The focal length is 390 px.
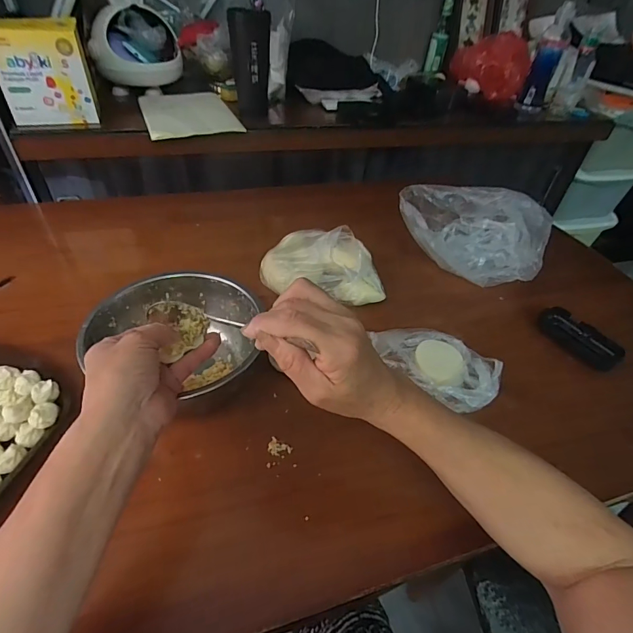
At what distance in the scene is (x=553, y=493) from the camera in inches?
11.57

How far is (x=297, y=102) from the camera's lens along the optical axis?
37.79 inches

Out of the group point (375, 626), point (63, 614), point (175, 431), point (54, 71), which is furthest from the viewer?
point (54, 71)

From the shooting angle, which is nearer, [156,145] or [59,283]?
[156,145]

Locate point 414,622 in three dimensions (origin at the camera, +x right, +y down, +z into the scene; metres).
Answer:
(0.243, 0.760, 0.972)

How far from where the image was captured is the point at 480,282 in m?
0.64

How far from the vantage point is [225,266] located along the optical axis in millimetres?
1088

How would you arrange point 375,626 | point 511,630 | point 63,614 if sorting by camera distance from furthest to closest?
point 511,630
point 375,626
point 63,614

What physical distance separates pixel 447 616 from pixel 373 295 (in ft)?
2.93

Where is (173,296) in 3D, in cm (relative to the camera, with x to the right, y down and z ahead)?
(-18.2, -2.6, 50.1)

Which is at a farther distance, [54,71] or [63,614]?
[54,71]

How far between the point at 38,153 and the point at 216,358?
62.6cm

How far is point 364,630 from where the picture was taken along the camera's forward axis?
54.0cm

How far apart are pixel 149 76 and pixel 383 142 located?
0.56m

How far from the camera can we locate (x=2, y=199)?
2.988ft

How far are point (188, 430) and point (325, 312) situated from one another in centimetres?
22.7

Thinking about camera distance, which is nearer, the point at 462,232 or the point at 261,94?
the point at 462,232

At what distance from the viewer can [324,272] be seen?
577 millimetres

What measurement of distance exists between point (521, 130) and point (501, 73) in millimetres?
164

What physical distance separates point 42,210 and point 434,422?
91.9 cm

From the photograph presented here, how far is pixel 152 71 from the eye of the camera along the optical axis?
890 mm

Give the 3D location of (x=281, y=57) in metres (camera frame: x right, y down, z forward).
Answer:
(-0.081, -0.601, 0.909)

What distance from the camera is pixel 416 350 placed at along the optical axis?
50.9cm
